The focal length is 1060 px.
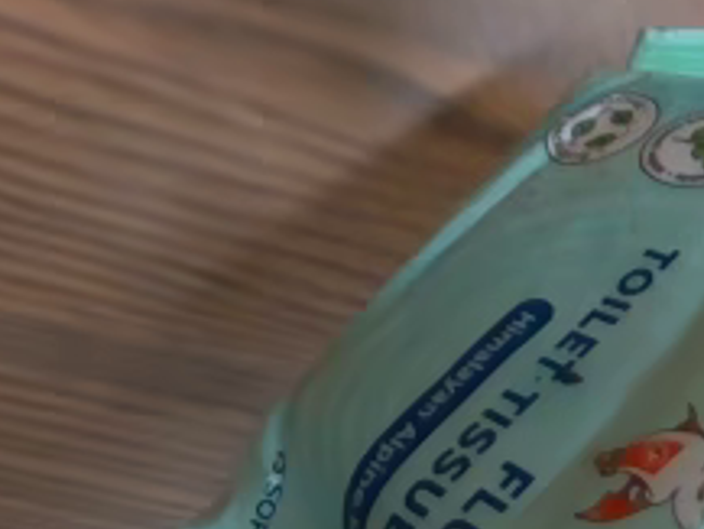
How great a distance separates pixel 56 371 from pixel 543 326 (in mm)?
149

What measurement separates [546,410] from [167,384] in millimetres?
146

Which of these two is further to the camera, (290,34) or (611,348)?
(290,34)

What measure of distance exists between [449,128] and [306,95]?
0.029m

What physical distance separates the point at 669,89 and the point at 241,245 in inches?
4.39

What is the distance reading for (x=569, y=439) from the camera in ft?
0.280

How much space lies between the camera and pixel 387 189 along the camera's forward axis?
21.7 cm

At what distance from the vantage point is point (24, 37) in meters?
0.214

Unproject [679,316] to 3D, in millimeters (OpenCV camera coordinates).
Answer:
(30, 5, 93)

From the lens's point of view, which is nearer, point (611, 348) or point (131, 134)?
point (611, 348)

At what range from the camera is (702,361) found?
0.286ft

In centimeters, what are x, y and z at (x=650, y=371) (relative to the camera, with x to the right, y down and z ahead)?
(2.6, 0.9, 8.9)

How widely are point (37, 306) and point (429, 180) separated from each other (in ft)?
0.274

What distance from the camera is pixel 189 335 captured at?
22.2cm

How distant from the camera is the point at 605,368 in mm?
91

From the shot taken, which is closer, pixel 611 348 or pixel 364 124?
pixel 611 348

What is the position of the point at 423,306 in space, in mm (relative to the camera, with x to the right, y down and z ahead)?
(8, 4, 109)

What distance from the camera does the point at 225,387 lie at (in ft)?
0.733

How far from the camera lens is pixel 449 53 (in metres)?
0.212

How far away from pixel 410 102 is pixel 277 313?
0.051m

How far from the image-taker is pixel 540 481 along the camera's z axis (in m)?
0.083
